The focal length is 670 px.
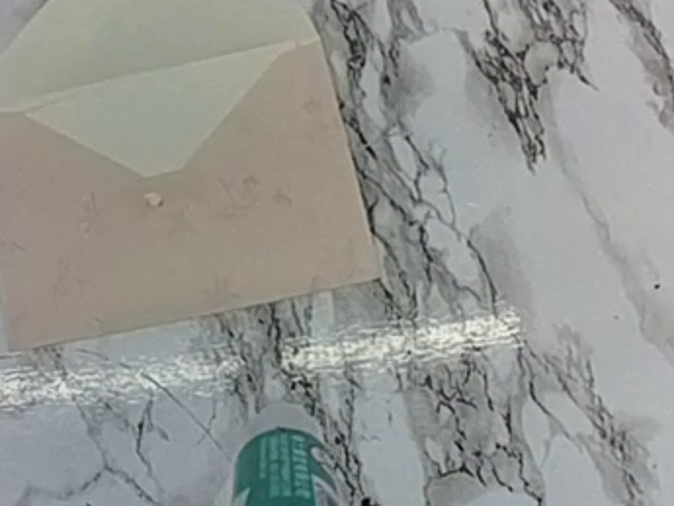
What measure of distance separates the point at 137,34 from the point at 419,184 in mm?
144

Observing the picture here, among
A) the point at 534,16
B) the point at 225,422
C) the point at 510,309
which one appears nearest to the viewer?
the point at 225,422

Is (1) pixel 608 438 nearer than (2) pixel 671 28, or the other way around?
(1) pixel 608 438

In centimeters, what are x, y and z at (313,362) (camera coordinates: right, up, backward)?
(-0.9, -4.5, -27.6)

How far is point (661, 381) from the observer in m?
0.292

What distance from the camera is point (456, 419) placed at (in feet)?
0.916

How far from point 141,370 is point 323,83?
14.7 centimetres

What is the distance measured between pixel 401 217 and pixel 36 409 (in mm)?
176

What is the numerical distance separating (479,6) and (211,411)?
8.82 inches

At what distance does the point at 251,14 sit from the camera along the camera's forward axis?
29.5 cm

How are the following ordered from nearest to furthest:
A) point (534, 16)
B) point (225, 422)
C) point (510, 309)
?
point (225, 422) < point (510, 309) < point (534, 16)

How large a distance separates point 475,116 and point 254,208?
109mm

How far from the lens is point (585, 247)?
29.7 cm

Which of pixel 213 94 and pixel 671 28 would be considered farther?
pixel 671 28

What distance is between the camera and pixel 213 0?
0.294m

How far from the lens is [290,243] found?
11.01 inches

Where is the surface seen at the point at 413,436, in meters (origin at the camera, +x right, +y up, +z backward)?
(0.033, -0.077, -0.276)

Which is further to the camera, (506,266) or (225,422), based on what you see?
(506,266)

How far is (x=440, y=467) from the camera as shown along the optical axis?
0.275 metres

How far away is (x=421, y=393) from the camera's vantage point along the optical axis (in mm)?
279

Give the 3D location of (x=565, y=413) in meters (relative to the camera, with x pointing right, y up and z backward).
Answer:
(0.103, -0.071, -0.285)

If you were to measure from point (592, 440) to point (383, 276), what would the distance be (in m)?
0.123

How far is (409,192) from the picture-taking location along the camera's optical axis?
0.291 meters
